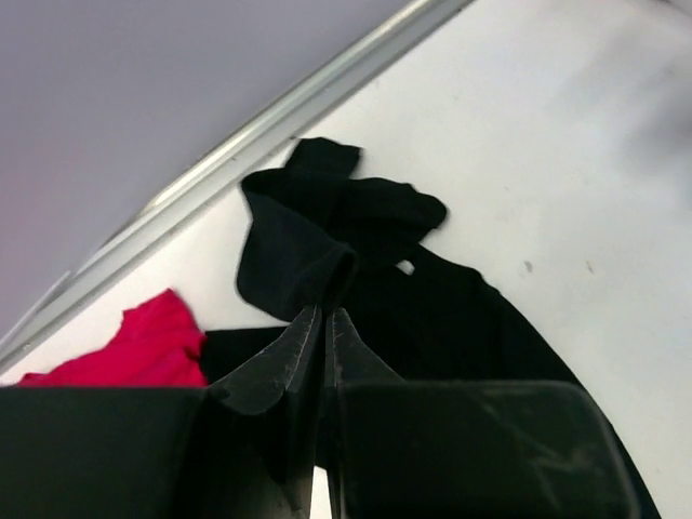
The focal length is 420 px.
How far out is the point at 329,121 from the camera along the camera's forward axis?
0.526 m

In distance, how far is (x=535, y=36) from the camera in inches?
20.51

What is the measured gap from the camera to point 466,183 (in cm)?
47.8

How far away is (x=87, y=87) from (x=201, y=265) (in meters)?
0.213

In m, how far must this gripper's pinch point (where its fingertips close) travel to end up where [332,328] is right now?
0.033

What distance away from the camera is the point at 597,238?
0.442m

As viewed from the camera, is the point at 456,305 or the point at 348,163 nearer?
the point at 456,305

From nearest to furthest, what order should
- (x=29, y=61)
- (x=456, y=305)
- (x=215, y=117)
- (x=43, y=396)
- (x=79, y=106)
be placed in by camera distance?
(x=43, y=396) → (x=29, y=61) → (x=79, y=106) → (x=456, y=305) → (x=215, y=117)

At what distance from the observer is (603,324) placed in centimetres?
41.7

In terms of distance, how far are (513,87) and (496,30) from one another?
88 mm

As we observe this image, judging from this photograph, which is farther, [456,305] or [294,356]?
[456,305]

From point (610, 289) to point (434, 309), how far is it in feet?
0.588

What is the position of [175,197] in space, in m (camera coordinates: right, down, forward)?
(-0.205, -0.086, 0.521)

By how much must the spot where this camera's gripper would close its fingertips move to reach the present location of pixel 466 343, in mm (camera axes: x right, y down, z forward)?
(131, 60, 275)

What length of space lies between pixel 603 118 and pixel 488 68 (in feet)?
0.479

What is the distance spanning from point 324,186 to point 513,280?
0.221m

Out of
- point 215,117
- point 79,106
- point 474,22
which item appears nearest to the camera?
point 79,106

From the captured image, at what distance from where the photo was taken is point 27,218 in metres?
0.413

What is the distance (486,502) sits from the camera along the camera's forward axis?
0.092 feet

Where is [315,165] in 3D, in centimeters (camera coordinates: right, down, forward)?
(-3.1, -11.7, 49.3)

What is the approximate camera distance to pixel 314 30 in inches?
18.76

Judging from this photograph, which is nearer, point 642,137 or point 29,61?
point 29,61

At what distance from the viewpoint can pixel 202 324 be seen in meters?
0.473

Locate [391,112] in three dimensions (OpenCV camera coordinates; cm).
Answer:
(6.2, -18.8, 51.8)

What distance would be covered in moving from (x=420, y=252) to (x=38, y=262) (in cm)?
42.1

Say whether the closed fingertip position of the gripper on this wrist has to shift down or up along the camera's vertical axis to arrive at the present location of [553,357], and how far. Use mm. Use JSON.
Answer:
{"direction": "down", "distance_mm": 71}

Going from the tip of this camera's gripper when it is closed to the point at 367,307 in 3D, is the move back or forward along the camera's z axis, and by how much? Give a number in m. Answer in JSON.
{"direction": "forward", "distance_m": 0.291}
